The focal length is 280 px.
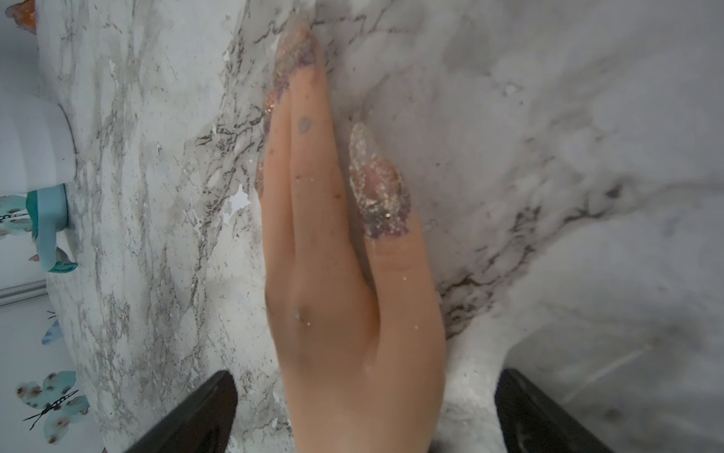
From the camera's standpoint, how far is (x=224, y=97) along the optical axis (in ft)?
0.513

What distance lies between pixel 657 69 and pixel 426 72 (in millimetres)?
57

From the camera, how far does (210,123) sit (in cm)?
16.8

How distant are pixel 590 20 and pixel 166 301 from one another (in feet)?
1.060

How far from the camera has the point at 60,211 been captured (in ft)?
1.270

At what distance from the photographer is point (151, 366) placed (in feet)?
1.032

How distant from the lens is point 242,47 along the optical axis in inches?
5.57

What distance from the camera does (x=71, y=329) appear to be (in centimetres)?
57.9

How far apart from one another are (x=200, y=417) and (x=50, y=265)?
1.555 ft

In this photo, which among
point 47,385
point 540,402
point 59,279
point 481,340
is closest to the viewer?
point 540,402

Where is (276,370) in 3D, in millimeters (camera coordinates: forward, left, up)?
(174, 54, -86)

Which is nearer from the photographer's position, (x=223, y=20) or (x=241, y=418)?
(x=223, y=20)

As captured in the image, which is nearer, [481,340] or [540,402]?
[540,402]

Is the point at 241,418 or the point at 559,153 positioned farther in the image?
the point at 241,418

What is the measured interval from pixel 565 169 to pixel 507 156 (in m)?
0.015

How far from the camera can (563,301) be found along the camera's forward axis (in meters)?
0.083

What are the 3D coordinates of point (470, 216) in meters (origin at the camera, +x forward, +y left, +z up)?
(0.094, -0.037, 0.003)

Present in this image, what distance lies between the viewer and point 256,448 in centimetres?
20.7

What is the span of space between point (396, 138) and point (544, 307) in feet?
0.236

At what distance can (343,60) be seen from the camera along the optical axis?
0.364 feet

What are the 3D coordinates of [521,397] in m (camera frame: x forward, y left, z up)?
(0.084, -0.048, -0.048)

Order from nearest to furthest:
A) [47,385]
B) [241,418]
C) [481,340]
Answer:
1. [481,340]
2. [241,418]
3. [47,385]
